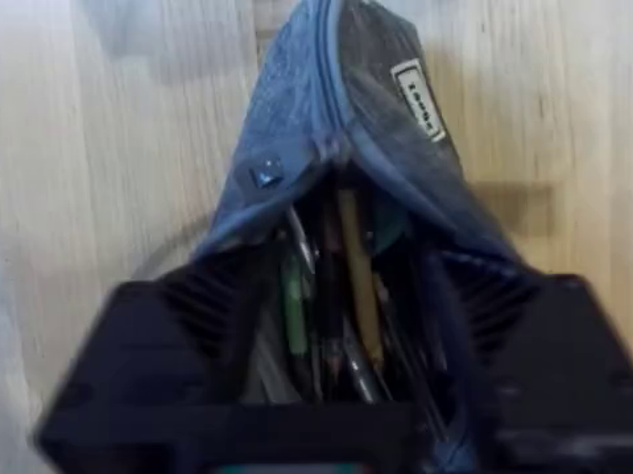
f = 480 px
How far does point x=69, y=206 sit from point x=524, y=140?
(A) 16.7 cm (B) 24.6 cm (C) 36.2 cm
B
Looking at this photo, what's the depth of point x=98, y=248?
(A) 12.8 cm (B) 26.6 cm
B
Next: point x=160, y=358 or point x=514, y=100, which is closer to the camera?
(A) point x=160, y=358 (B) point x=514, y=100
A
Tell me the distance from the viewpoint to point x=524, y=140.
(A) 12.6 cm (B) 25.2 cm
B
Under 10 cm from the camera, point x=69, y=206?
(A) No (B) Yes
A
